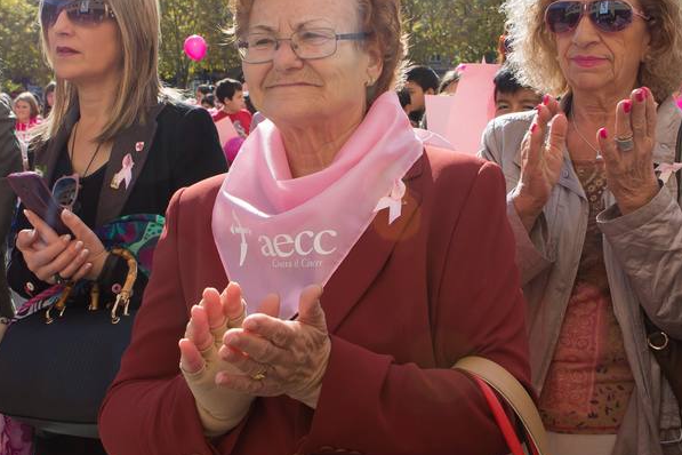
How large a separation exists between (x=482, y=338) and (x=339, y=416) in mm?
361

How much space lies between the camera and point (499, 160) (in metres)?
2.58

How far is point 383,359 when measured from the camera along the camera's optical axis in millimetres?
1682

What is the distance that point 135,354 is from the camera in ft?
6.55

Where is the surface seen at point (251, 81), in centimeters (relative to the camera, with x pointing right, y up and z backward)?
(-20, 33, -204)

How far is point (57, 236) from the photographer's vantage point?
2.44m

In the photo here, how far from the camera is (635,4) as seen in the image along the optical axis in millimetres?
2435

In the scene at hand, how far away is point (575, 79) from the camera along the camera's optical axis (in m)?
2.45

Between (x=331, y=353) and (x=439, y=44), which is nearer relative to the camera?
(x=331, y=353)

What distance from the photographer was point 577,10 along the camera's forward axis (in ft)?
7.92

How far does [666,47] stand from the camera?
2.47m

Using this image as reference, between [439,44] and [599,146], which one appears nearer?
[599,146]

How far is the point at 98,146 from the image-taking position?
2825 millimetres

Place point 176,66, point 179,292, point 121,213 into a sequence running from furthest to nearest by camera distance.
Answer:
point 176,66 → point 121,213 → point 179,292

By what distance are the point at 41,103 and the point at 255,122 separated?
2180 centimetres

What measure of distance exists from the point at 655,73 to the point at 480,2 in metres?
30.1

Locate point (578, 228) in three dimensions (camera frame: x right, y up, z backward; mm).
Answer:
(596, 1, -2277)

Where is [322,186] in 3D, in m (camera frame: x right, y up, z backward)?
(-0.04, 0.09, -1.92)

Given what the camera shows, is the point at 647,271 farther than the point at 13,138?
No

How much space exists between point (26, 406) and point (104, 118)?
897 mm

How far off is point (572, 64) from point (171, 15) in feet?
132

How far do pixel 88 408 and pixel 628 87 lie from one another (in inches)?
65.3

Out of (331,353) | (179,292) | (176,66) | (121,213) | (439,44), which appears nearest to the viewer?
(331,353)
